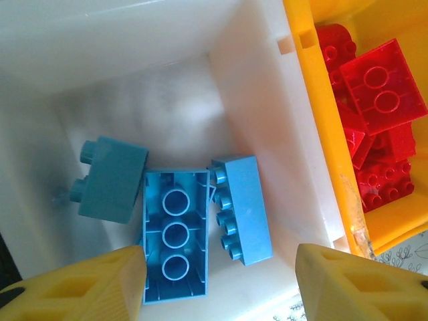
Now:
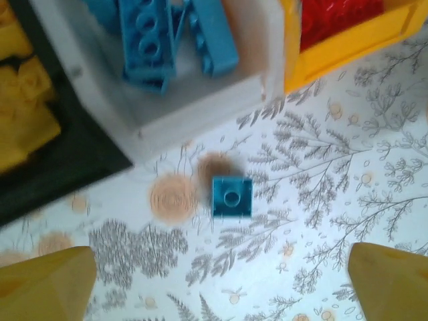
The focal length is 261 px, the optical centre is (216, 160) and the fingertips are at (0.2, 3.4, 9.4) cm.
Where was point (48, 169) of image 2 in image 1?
out of view
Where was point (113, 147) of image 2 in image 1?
out of view
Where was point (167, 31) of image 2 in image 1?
[203, 248]
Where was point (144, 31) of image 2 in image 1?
[174, 246]
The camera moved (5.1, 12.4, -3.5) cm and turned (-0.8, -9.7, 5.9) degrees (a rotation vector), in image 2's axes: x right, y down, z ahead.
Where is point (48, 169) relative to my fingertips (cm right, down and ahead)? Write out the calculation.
Match in image 1: out of view, so can't triangulate
Depth ~ 17.2 cm
Right of the camera = (x - centre x) * depth / focal length = (48 - 216) * 17.2 / 261 = -11.1 cm
Down from the camera = (y - centre y) * depth / focal length = (169 - 160) * 17.2 / 261 = 0.6 cm
From the fingertips = (right, down, depth) - fingertips = (-11.1, 0.6, 17.2) - (0.2, 3.4, 9.4) = (-11.3, -2.8, 7.8) cm
Between the fingers? no
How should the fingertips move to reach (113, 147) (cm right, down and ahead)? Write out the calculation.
Match in image 1: out of view, so can't triangulate
Depth ~ 16.6 cm
Right of the camera = (x - centre x) * depth / focal length = (113 - 216) * 16.6 / 261 = -6.6 cm
Down from the camera = (y - centre y) * depth / focal length = (147 - 160) * 16.6 / 261 = -0.8 cm
From the fingertips = (right, down, depth) - fingertips = (-6.6, -0.8, 16.6) - (0.2, 3.4, 9.4) = (-6.8, -4.2, 7.2) cm
Between the fingers? no
